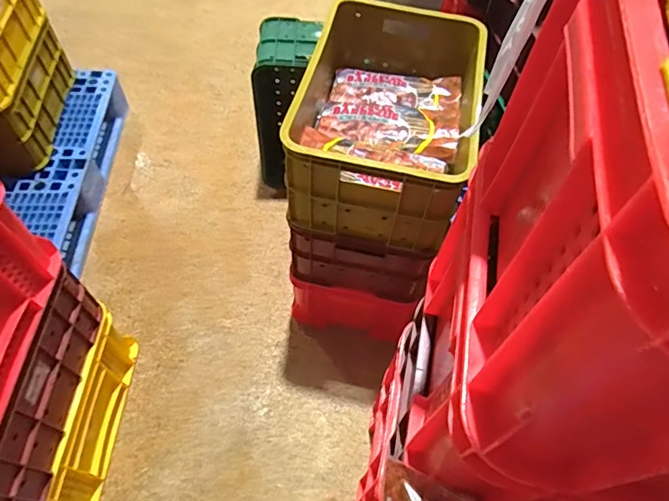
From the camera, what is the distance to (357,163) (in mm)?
842

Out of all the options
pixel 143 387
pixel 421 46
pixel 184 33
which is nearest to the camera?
pixel 421 46

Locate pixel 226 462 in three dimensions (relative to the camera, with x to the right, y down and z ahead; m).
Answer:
(-0.279, 0.552, 1.255)

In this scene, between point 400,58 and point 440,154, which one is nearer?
point 440,154

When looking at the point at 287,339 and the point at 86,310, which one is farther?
the point at 287,339

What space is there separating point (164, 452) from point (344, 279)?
2.164 ft

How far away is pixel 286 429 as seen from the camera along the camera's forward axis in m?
1.300

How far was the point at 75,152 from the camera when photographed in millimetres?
1610

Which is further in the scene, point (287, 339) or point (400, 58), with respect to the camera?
point (287, 339)

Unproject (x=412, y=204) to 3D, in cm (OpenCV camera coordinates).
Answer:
(14.6, -8.6, 89.1)

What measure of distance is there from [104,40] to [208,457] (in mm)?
1775

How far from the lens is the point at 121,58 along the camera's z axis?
200.3 centimetres

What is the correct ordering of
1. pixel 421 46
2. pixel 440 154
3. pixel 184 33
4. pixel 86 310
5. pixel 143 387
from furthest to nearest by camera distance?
pixel 184 33 → pixel 143 387 → pixel 421 46 → pixel 86 310 → pixel 440 154

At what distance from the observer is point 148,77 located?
6.533ft

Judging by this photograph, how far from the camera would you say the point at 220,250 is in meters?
1.588

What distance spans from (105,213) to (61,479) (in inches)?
35.26

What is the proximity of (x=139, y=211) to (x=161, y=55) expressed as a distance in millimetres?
834

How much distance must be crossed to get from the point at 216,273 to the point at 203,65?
41.70 inches

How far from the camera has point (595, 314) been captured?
225 millimetres

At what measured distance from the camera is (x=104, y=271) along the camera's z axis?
5.076ft

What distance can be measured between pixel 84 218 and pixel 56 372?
0.747m

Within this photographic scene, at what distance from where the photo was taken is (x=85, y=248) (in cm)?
159.0

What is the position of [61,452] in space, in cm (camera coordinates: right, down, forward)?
(-57.5, 42.6, 102.6)
